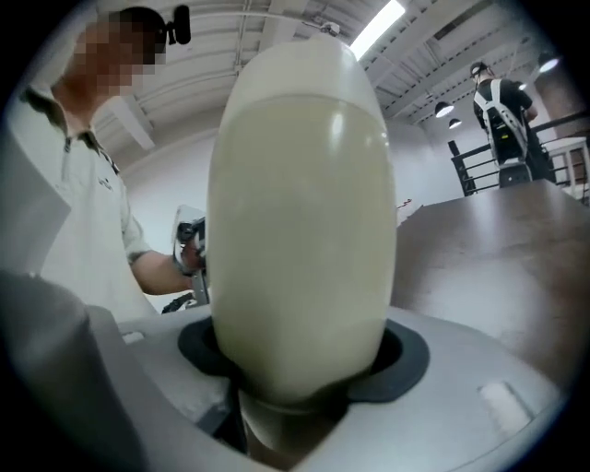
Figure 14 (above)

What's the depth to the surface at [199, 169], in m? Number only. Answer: 1.36
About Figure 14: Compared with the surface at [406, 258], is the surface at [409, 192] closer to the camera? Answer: no
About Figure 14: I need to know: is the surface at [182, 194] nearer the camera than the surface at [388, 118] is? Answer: yes
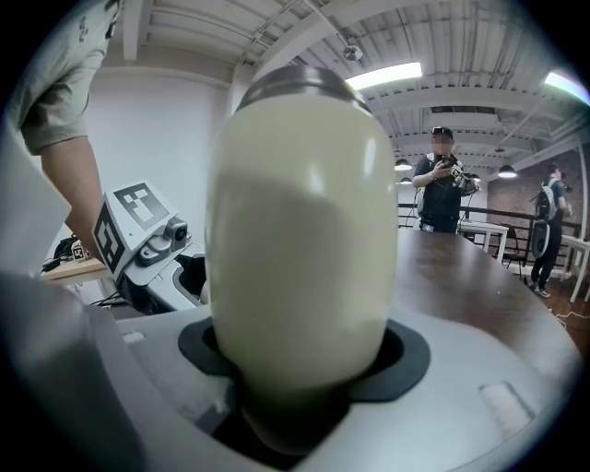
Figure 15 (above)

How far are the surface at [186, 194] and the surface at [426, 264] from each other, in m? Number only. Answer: 1.79
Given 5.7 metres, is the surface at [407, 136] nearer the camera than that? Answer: yes
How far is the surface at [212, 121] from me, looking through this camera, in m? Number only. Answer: 1.18
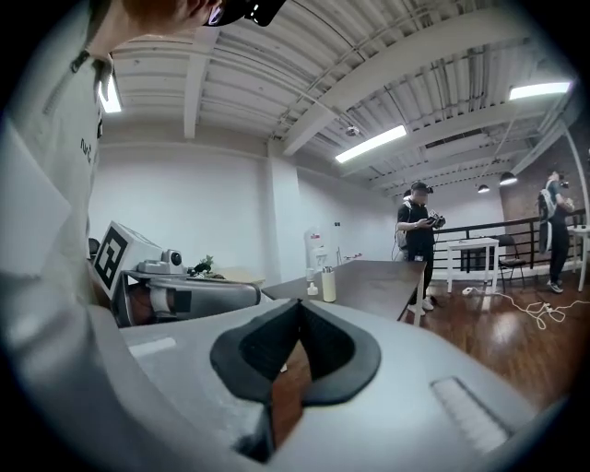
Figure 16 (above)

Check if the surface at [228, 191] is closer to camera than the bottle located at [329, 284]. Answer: no
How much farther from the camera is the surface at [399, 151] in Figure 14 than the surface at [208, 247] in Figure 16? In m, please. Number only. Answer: 0.91
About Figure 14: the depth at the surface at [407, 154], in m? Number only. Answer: 2.71
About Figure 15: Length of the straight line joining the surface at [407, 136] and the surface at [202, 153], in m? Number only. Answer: 4.59
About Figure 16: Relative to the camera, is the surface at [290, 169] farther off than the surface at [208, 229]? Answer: yes
